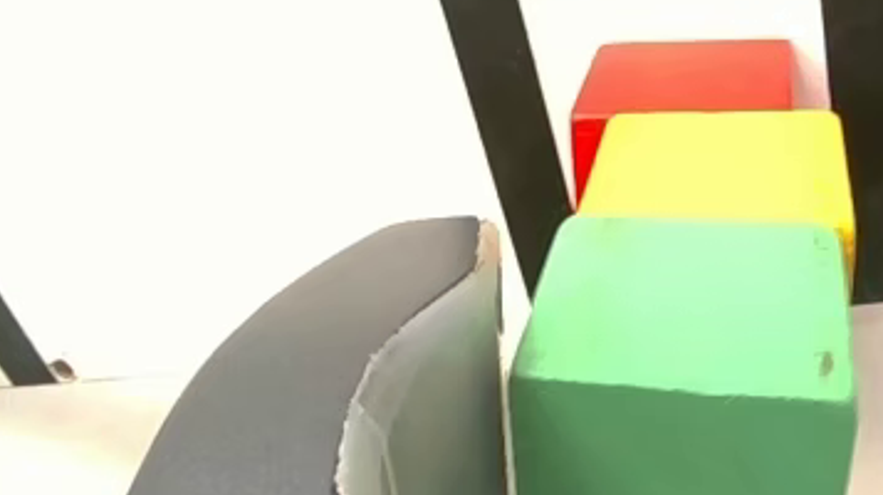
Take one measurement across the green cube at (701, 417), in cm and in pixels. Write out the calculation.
Real size ≈ 3.7 cm
Opposite edges: (511, 409), (855, 424)
Size in the image = √((855 - 511)² + (424 - 409)²) = 344 px
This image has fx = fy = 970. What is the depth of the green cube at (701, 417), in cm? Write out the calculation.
Distance from the camera = focal length × real size / size in the image = 970 × 3.7 / 344 = 10.4 cm
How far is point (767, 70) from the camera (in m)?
0.189
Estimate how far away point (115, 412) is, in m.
0.321
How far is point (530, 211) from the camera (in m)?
0.239
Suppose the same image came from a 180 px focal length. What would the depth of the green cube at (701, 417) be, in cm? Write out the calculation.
Distance from the camera = focal length × real size / size in the image = 180 × 3.7 / 344 = 1.9 cm
